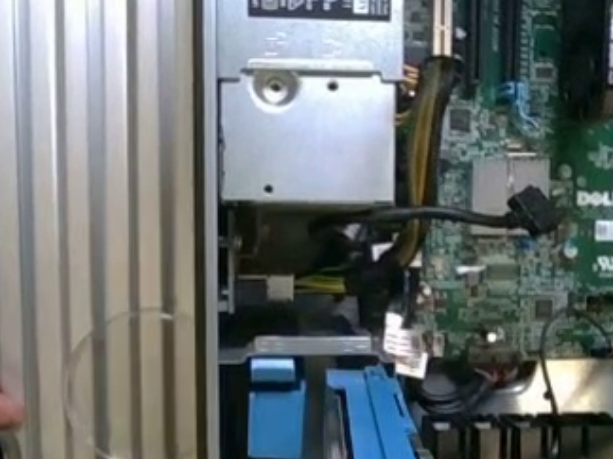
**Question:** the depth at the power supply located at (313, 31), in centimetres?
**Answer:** About 27.0 cm.

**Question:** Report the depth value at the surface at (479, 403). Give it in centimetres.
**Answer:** About 42.3 cm.

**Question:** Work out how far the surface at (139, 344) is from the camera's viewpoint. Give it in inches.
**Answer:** About 17.2 in.

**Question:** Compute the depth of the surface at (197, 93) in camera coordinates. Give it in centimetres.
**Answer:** About 26.5 cm.

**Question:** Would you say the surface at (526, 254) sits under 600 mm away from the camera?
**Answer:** Yes.

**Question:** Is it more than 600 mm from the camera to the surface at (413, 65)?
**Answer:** No.

